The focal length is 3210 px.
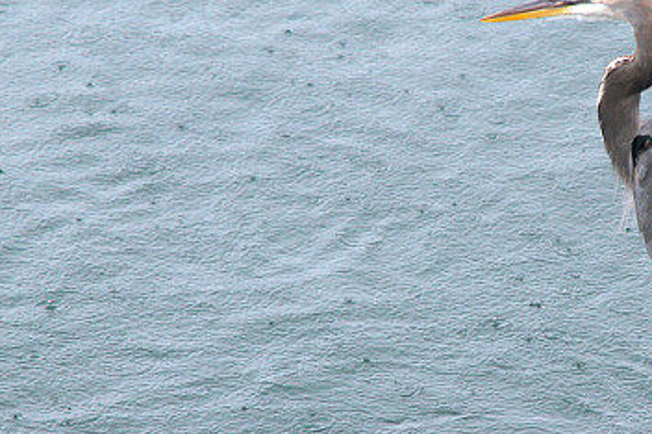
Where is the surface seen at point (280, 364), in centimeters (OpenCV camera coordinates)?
(-18, 58, 1266)

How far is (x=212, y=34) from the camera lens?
18123mm

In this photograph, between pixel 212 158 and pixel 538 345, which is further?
pixel 212 158

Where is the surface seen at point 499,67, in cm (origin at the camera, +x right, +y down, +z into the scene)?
(93, -80, 1715)

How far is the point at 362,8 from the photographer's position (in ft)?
60.5

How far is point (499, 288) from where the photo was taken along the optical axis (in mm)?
13504

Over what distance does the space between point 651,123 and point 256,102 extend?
6397 mm

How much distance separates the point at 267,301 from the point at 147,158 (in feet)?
8.19

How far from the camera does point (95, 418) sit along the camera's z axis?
1218 centimetres

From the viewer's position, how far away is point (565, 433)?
11597 mm

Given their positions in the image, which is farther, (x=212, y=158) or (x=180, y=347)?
(x=212, y=158)

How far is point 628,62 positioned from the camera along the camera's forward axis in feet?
36.3

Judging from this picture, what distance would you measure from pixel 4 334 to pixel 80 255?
112cm

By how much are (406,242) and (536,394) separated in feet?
7.51

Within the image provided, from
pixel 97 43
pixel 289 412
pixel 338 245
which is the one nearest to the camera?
pixel 289 412

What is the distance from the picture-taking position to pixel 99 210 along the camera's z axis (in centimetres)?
1492

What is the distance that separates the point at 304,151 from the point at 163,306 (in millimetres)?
2437

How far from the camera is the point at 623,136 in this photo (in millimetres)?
11334

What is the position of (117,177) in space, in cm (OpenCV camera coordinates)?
(-100, -19, 1548)

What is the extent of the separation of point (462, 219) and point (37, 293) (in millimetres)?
2035

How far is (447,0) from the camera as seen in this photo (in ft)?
60.4

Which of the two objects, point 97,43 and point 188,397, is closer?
point 188,397

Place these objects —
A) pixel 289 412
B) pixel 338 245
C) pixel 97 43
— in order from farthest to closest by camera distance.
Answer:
pixel 97 43
pixel 338 245
pixel 289 412
